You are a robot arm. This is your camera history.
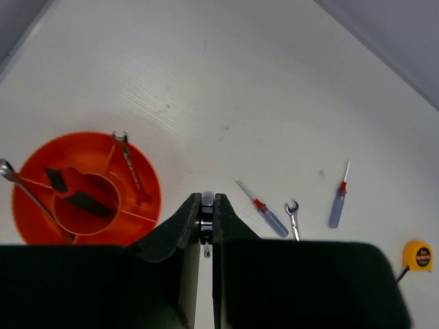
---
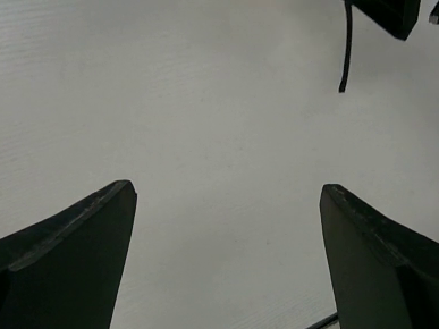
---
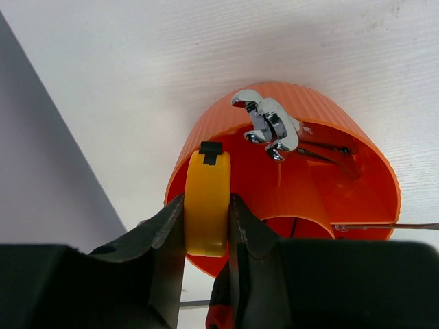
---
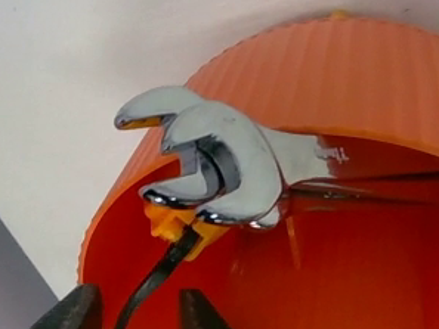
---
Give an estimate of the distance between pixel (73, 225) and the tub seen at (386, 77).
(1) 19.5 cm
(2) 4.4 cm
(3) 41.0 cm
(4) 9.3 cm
1
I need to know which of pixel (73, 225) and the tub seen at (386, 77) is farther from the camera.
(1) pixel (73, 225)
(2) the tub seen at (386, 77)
1
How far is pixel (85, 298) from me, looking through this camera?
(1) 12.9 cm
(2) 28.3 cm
1
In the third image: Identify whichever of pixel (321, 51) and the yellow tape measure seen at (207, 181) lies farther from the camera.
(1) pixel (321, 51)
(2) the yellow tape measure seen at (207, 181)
1
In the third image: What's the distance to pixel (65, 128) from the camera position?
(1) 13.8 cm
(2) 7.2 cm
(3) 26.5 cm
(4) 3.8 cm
3
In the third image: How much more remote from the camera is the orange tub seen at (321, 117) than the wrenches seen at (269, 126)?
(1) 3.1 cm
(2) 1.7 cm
1
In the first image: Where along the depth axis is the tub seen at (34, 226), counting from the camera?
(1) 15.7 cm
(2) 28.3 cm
2
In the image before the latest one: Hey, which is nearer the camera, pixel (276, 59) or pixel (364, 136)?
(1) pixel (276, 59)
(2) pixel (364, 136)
2
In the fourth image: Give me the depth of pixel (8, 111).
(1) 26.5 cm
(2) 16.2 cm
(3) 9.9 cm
1
